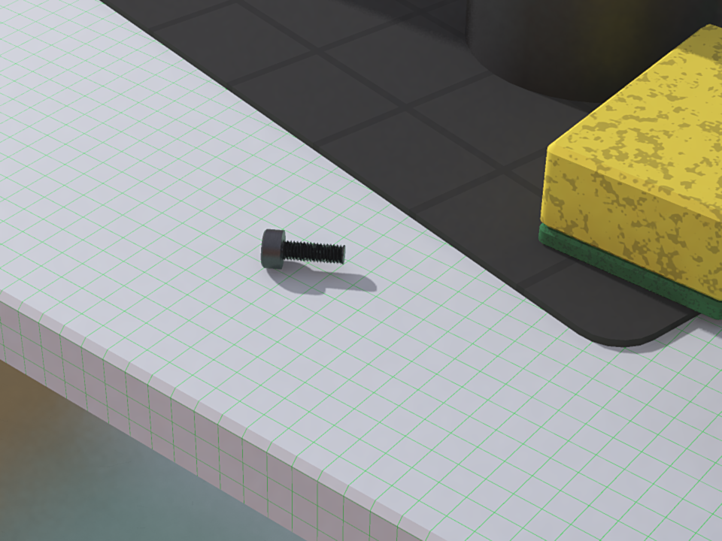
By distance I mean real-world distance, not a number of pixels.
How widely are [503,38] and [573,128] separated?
9.0 centimetres

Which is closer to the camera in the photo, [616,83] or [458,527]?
[458,527]

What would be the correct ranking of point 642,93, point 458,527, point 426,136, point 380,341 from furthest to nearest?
point 426,136, point 642,93, point 380,341, point 458,527

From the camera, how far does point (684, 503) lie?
42.3 centimetres

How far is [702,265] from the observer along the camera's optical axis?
0.471 m

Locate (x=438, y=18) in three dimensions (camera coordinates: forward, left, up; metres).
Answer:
(0.615, -0.028, 0.090)

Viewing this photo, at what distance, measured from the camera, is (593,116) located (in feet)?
1.635

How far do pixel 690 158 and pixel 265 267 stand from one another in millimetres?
124

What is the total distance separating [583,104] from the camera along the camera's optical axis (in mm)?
570

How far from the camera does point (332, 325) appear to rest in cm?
47.7

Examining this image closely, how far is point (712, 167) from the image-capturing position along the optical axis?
478mm

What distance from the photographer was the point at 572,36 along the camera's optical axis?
55.8 cm

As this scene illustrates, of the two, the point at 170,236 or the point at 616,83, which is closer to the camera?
the point at 170,236

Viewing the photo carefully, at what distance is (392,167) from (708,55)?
0.338 ft

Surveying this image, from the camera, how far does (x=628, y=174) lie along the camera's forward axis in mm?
474

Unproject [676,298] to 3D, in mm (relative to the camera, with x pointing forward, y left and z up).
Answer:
(482, -88, -8)

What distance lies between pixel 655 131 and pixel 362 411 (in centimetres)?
12.1
